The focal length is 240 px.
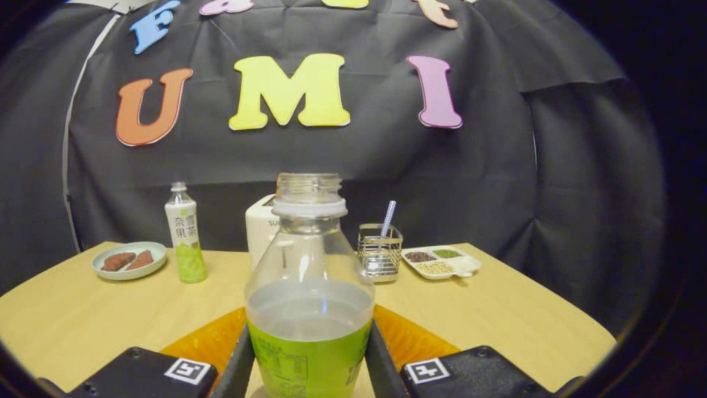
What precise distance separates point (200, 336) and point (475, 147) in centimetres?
83.7

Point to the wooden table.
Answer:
[53,318]

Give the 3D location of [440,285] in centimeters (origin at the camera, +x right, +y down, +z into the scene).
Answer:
(17.6, 18.5, 41.8)

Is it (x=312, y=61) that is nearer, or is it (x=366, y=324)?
(x=366, y=324)

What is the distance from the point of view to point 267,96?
58.9 centimetres

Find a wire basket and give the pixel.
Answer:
[380,251]

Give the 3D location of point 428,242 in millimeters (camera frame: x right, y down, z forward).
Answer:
(240, 152, 719)

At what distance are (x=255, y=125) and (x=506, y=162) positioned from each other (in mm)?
832

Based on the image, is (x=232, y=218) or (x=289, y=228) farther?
(x=232, y=218)

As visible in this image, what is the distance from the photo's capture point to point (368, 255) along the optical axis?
0.452m

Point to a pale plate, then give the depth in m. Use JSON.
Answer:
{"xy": [129, 260], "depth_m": 0.361}

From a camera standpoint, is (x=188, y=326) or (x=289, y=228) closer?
(x=289, y=228)

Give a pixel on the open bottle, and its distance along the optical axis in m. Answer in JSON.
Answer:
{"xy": [309, 311], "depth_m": 0.086}

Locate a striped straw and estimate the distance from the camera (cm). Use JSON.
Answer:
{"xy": [387, 218], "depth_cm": 52.2}

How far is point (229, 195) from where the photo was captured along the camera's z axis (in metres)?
0.591

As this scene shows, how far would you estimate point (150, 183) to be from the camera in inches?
20.86

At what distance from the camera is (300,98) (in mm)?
607

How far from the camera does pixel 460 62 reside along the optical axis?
66.0cm

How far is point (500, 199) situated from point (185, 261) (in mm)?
931

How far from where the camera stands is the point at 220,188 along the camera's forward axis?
584 millimetres

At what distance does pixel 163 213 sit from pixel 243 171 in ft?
0.987

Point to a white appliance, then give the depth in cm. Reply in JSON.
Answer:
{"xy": [261, 232], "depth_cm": 32.4}

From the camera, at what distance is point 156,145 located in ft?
1.716
